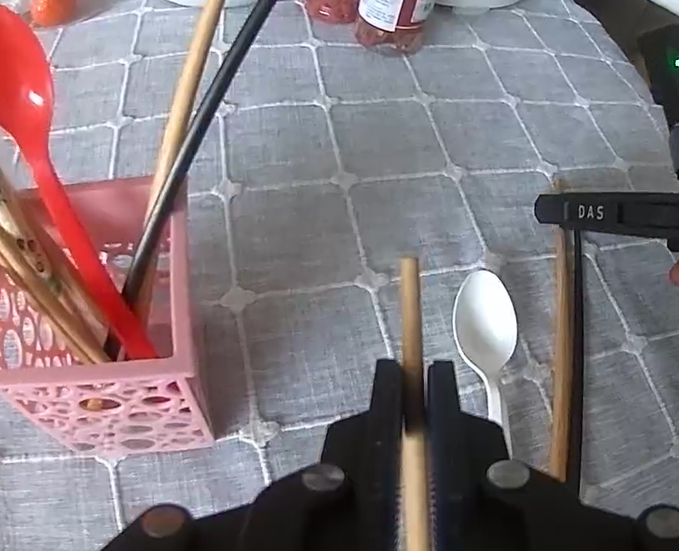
### Along the viewing direction, how far away is the surface at column 652, row 262?
295 mm

### How far is the surface at column 57, row 122 from where the picture was taken?
299 mm

### From the surface at column 426, row 249, how far is the surface at column 307, row 244?
66 mm

